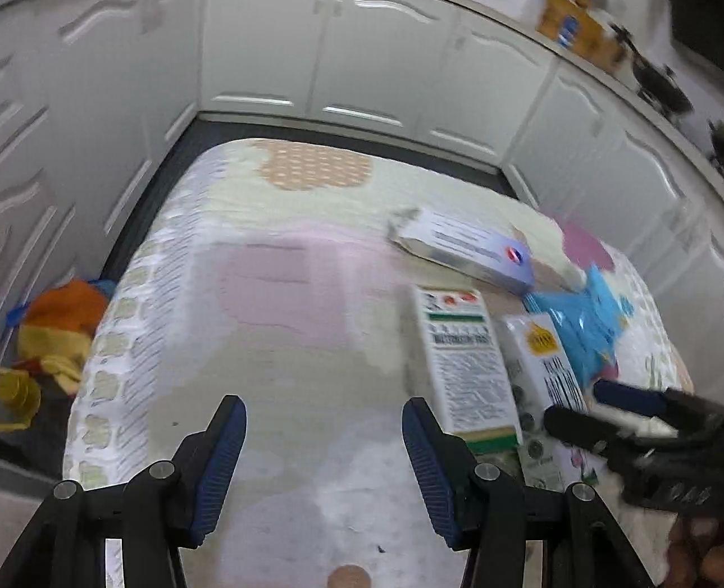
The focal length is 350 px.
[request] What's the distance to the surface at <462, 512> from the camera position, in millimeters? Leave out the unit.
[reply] 66
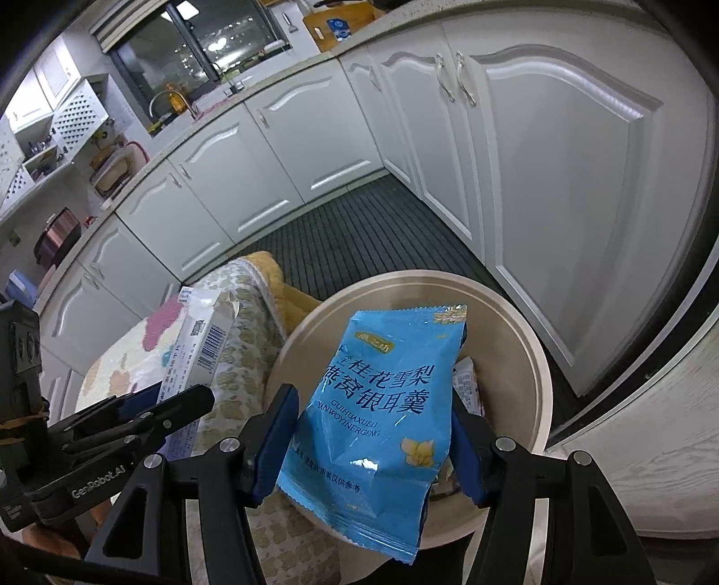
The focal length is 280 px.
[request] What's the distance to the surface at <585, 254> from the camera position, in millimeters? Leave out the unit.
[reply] 309
